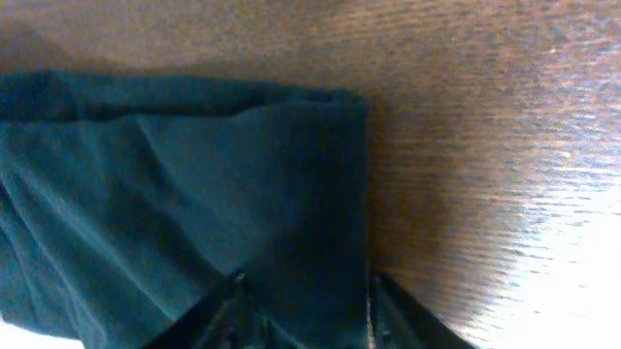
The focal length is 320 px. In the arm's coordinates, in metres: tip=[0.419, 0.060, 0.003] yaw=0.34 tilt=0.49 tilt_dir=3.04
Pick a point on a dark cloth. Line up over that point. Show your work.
Dark cloth: pixel (181, 178)
Where the gripper would land: (306, 288)
Error right in the image ≈ -0.046 m
Error up in the image ≈ 0.030 m
Image right, in the arm's axes = (cos(yaw), sin(yaw)) = (cos(0.34), sin(0.34)) = (0.943, 0.333)
Image up, in the arm's axes = (-sin(yaw), cos(yaw)) = (-0.333, 0.943)
Move = error right × image right + error up × image up = -0.046 × (0.943, 0.333) + 0.030 × (-0.333, 0.943) = (-0.053, 0.013) m
New position = tip + move = (0.419, 0.060) + (-0.053, 0.013) = (0.366, 0.073) m
Length of the move = √((-0.053)² + 0.013²) = 0.055 m
Lined up before moving (within 0.02 m)? 0.055 ≥ 0.02, so no
